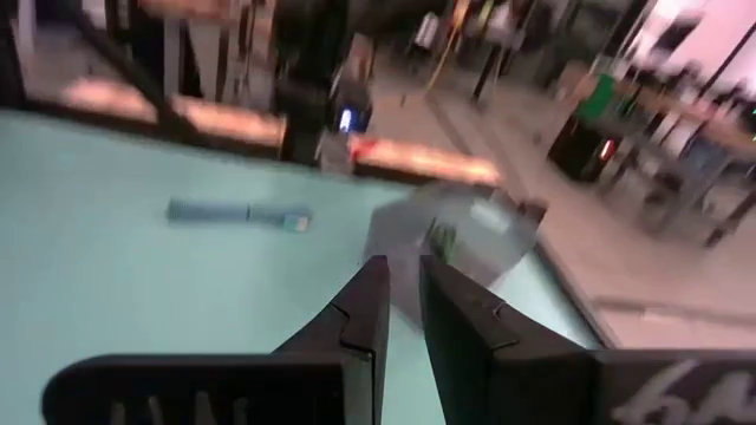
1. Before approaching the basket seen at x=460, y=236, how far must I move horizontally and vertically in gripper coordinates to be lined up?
right 10.1 centimeters and down 15.8 centimeters
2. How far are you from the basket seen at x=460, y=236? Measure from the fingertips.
41.2 centimeters
